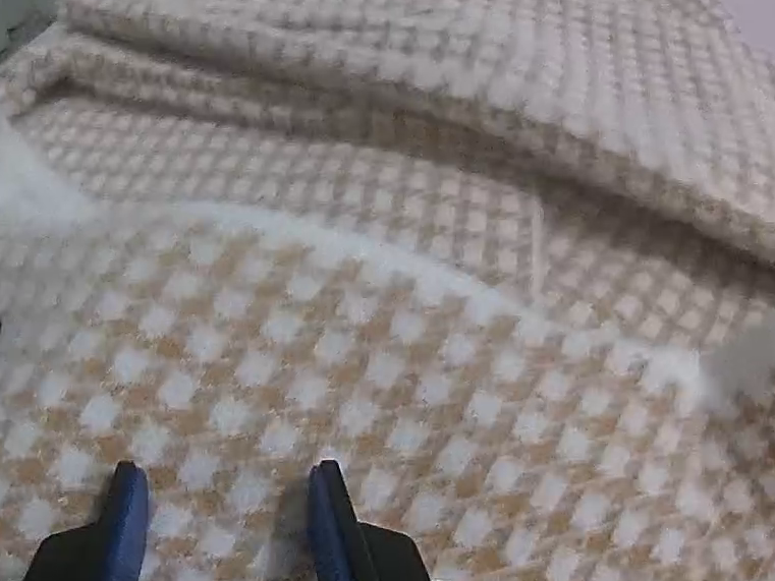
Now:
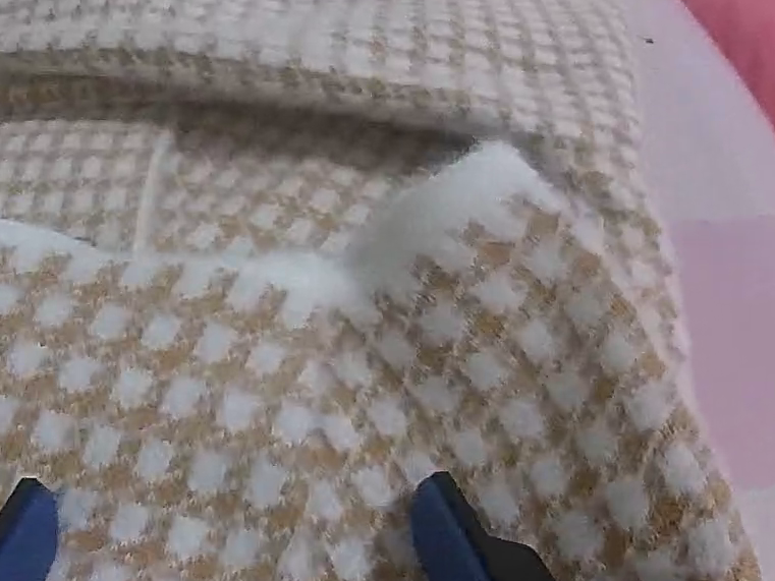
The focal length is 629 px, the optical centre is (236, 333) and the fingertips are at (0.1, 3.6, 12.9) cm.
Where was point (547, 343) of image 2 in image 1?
out of view
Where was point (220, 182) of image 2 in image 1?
[579, 261]
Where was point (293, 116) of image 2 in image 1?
[636, 211]
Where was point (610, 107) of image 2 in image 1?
out of view
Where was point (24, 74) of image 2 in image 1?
[393, 105]
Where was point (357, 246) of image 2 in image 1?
[718, 354]
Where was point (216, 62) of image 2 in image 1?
[591, 148]
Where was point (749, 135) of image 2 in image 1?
out of view
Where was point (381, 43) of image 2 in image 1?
[716, 161]
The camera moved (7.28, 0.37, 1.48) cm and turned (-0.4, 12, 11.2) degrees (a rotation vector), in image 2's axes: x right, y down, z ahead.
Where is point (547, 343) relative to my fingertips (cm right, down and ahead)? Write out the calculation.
Same point in image 1: out of view, so can't triangulate
Depth ~ 10.9 cm
Right of the camera ~ 5.9 cm
Down from the camera ~ 0.2 cm
From the fingertips = (right, down, depth) - fingertips = (5.9, 0.2, 10.9) - (0.1, 3.6, 12.9) = (5.8, -3.4, -2.0) cm
Is that point where the fingertips would close? no
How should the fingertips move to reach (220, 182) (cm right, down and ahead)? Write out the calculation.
Same point in image 1: (579, 261)
Lens distortion: too large to triangulate
Depth ~ 18.7 cm
Right of the camera = (x - centre x) * depth / focal length = (220 - 236) * 18.7 / 629 = -0.5 cm
Down from the camera = (y - centre y) * depth / focal length = (182 - 333) * 18.7 / 629 = -4.5 cm
From the fingertips = (right, down, depth) - fingertips = (-0.5, -4.5, 18.7) - (0.1, 3.6, 12.9) = (-0.6, -8.1, 5.8) cm
Is that point where the fingertips would close? no
